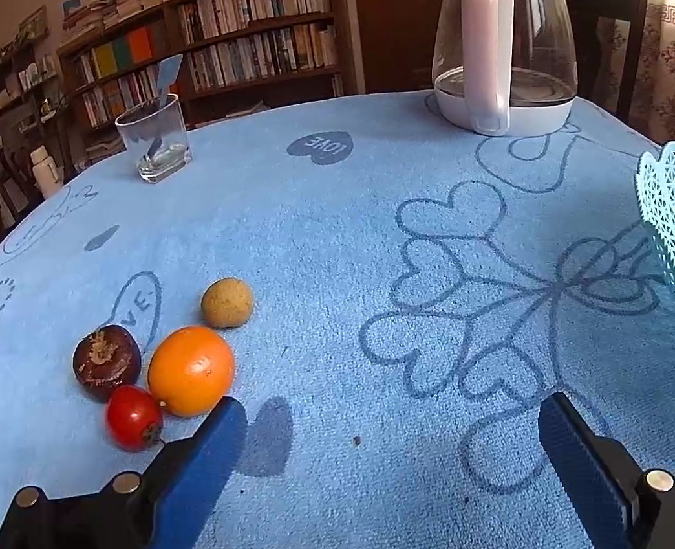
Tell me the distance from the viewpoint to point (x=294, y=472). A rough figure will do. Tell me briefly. Estimated at 140 mm.
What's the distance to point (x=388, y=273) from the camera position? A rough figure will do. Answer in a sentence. It's roughly 213 mm from the lens.
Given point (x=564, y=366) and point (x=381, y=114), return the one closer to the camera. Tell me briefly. Going with point (x=564, y=366).
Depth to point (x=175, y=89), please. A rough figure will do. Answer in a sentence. It's roughly 1787 mm from the lens.
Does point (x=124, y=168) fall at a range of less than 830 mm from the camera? yes
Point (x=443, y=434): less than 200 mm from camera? yes
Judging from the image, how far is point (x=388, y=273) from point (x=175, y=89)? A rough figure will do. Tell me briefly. About 2042 mm, straight-line.
